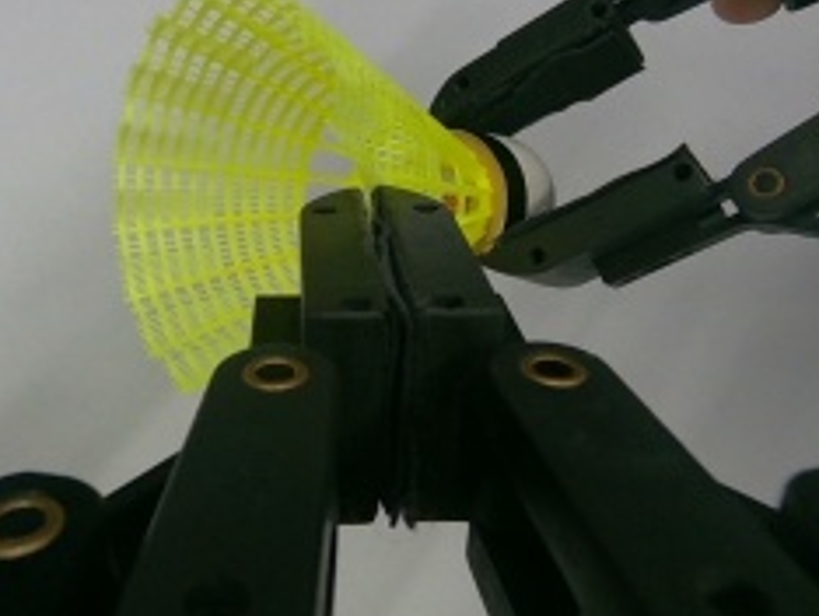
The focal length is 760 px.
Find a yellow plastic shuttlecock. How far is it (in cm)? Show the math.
Position in the image: (271, 120)
Edges: (115, 227), (397, 86)
Apparent size = √((397 - 115)² + (227 - 86)²) = 315 px
Actual size ≈ 5.6 cm
Distance = focal length × actual size / apparent size = 760 × 5.6 / 315 = 13.5 cm
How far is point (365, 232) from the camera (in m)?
0.109
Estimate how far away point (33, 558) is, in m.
0.058
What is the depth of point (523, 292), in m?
0.241
